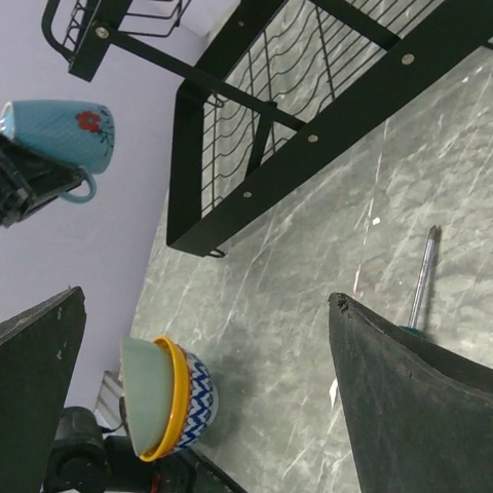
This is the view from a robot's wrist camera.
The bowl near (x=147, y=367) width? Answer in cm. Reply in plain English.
The width across the bowl near (x=147, y=367) works out to 4.7 cm.
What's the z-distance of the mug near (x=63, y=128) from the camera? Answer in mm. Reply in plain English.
From the lens, the mug near (x=63, y=128) is about 466 mm away.
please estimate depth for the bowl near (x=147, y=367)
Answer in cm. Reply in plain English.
Along the camera's viewing axis, the bowl near (x=147, y=367) is 43.4 cm out.
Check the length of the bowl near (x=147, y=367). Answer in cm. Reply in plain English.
The longest side of the bowl near (x=147, y=367) is approximately 10.3 cm.
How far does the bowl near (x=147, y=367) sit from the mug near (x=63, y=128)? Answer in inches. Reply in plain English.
The mug near (x=63, y=128) and the bowl near (x=147, y=367) are 10.3 in apart.
